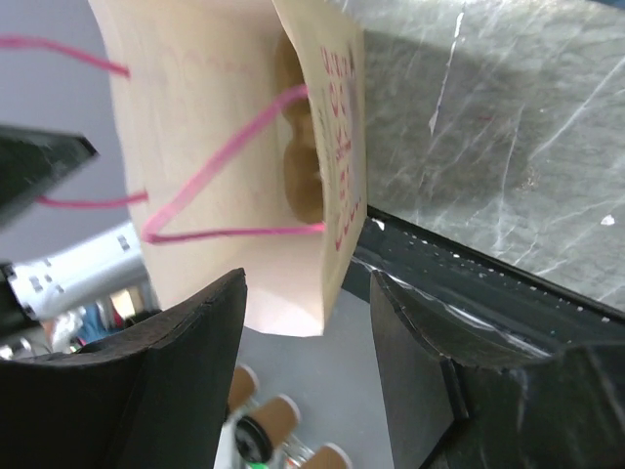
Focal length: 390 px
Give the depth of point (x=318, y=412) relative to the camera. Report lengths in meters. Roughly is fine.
0.66 m.
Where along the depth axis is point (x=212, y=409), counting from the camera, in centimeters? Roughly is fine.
10 cm.
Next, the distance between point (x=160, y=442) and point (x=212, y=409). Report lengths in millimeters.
32 mm.
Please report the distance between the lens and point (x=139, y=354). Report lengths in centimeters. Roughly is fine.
7 cm.
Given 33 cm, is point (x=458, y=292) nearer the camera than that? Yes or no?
No.
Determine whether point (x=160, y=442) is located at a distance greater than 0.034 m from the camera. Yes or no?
Yes.
